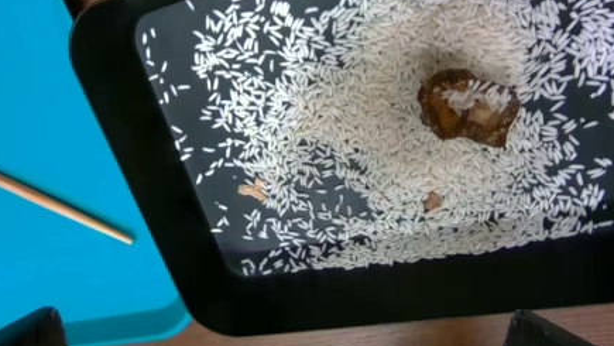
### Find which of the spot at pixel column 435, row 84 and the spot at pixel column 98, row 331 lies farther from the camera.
Farther: the spot at pixel column 98, row 331

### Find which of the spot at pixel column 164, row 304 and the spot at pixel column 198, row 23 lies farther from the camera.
Farther: the spot at pixel column 164, row 304

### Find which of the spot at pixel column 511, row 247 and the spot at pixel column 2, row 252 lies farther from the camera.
Farther: the spot at pixel column 2, row 252

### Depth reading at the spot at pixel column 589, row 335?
Somewhere near 27.4 centimeters.

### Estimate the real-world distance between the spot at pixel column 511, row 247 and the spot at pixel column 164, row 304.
It's about 22.1 centimeters.

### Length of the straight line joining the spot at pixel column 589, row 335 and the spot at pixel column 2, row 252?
38.1 centimeters or so.

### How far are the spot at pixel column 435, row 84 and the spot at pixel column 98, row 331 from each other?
28.6 centimeters

